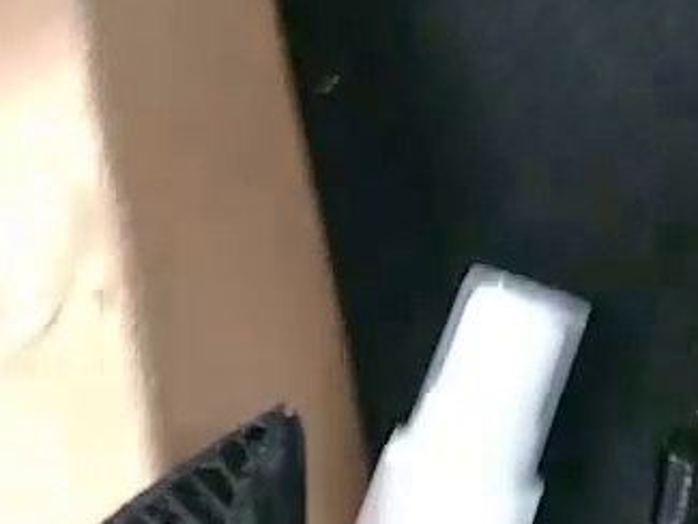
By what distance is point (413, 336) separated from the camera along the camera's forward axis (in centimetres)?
15.3

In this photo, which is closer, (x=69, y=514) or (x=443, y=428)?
(x=443, y=428)

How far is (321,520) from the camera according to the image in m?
0.147

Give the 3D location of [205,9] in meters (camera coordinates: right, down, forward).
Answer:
(-0.022, -0.038, 0.153)

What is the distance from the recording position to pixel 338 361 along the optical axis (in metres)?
0.157

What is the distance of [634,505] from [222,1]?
3.86 inches

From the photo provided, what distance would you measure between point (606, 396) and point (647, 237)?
0.075 feet

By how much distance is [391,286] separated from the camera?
0.156 metres

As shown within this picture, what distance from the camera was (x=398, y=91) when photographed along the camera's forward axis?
0.512ft

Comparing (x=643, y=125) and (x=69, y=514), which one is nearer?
(x=643, y=125)

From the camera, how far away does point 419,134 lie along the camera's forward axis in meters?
0.154

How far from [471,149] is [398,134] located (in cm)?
1.3

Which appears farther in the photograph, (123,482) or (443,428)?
(123,482)

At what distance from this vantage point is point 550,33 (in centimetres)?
14.2

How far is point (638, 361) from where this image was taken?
5.25 inches

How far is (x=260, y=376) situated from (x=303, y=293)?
18 mm

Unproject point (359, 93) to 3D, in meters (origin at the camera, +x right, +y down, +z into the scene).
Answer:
(0.002, -0.027, 0.160)

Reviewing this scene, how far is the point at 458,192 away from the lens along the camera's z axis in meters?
0.150

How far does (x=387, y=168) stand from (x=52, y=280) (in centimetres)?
8.0

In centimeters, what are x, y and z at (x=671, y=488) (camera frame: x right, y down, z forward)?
(3.5, 2.4, 10.4)

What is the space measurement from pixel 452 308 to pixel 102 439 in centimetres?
8.1
